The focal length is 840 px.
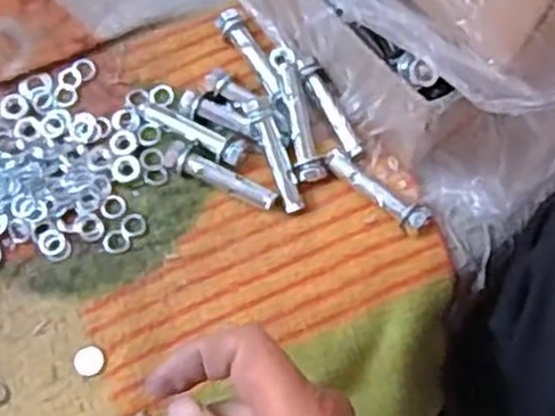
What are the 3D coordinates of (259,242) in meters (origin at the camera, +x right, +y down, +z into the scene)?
(-0.009, 0.016, 0.397)

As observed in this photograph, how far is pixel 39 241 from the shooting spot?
15.48 inches

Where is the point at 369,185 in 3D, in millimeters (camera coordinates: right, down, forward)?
(44, -11, 401)

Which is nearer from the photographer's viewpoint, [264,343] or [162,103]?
[264,343]

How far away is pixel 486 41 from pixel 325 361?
6.61 inches

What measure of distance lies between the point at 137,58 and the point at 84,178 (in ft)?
0.233

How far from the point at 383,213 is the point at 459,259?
0.143 feet

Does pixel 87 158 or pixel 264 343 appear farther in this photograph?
pixel 87 158

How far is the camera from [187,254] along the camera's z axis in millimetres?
395

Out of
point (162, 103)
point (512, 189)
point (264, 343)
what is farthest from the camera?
point (162, 103)

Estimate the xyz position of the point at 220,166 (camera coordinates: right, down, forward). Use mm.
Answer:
(-27, -20, 403)

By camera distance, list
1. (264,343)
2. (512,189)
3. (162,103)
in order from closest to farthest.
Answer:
1. (264,343)
2. (512,189)
3. (162,103)

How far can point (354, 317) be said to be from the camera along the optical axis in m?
0.393

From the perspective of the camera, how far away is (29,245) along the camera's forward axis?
1.292 ft

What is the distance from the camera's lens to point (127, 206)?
0.402m

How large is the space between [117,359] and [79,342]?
0.020 metres

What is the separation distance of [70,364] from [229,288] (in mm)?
79

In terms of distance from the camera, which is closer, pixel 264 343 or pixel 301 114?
pixel 264 343

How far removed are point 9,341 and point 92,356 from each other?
0.040 m

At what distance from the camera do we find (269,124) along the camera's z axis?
0.405 metres

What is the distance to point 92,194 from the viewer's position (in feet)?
1.316

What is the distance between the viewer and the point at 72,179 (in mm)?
402

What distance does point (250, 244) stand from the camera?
0.397 meters
